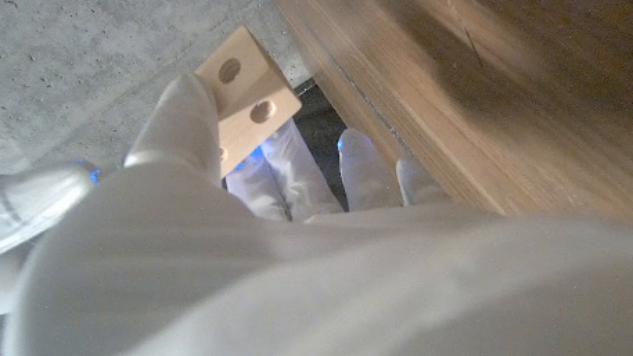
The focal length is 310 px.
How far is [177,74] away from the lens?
75.6cm

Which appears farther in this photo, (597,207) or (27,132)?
(27,132)

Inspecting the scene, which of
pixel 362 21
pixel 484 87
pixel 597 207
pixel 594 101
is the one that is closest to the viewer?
pixel 594 101

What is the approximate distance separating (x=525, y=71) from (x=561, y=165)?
48mm

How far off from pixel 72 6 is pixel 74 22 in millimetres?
28

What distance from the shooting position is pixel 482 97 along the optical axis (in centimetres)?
18.7

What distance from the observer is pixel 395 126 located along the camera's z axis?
374mm

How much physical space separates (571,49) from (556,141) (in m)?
0.046

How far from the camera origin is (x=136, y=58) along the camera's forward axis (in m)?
0.690

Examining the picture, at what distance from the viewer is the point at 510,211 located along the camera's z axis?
0.738 feet

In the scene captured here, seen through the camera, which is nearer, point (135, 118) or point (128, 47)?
point (128, 47)

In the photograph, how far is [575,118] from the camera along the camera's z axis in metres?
0.136

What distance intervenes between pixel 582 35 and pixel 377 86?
248mm

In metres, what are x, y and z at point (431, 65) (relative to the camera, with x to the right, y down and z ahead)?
(0.081, -0.073, 0.224)

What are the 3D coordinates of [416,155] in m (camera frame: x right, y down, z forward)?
(0.116, -0.023, 0.361)

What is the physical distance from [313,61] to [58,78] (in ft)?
1.722

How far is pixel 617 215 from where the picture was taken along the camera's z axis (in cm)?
14.0

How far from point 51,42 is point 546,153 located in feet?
2.608

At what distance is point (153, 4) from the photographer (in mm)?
638

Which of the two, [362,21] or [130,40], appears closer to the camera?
[362,21]

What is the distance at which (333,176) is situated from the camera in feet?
2.323

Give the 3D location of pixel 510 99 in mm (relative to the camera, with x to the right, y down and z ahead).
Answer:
(103, -38, 166)

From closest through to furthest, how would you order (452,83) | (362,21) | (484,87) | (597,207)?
(597,207) → (484,87) → (452,83) → (362,21)
